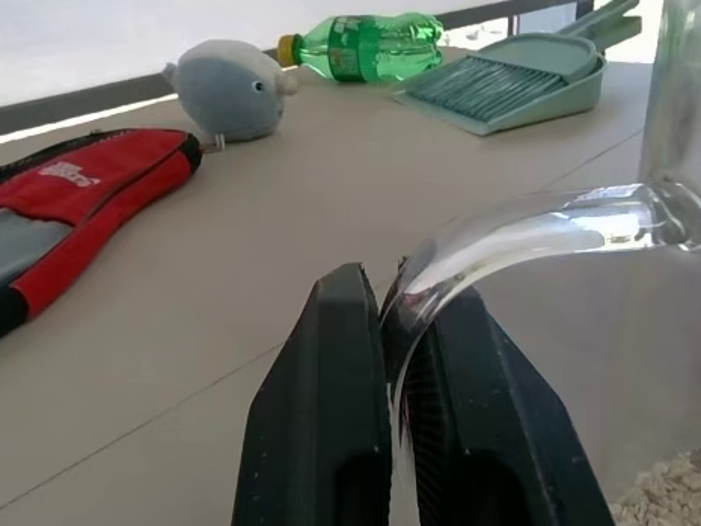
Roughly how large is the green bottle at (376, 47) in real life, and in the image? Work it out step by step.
True size: about 15.5 cm
Edges: (277, 52), (435, 45)
Size in the image = sqrt((435 - 277)^2 + (52 - 45)^2) = 158 px
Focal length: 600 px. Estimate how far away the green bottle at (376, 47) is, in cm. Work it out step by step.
Depth = focal length * true size / size in the image = 600 * 15.5 / 158 = 58.9 cm
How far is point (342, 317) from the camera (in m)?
0.075
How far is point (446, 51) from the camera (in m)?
0.640
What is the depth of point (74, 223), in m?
0.282
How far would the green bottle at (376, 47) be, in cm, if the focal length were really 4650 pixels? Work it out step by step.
Depth = focal length * true size / size in the image = 4650 * 15.5 / 158 = 456.2 cm
